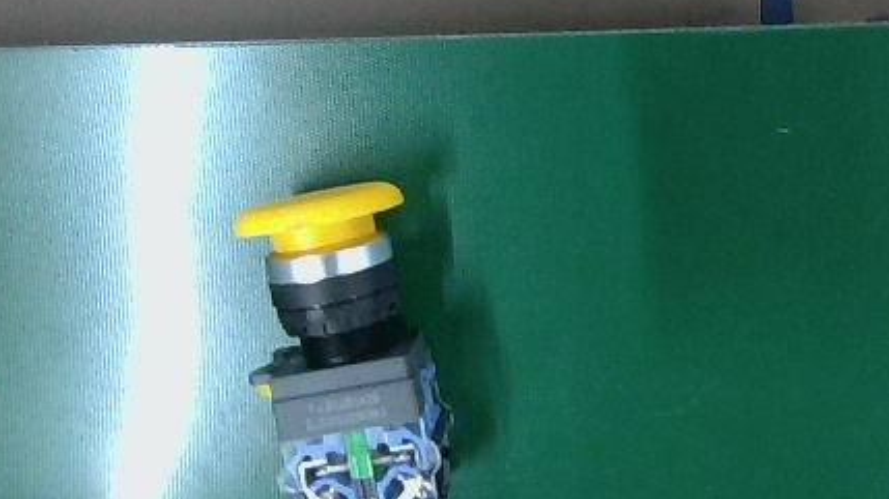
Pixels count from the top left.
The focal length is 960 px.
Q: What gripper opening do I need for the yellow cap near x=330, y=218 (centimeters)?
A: Something like 1.4 cm.
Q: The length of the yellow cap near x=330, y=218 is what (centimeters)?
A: Somewhere around 3.5 cm.
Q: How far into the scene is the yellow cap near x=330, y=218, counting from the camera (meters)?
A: The depth is 0.219 m.
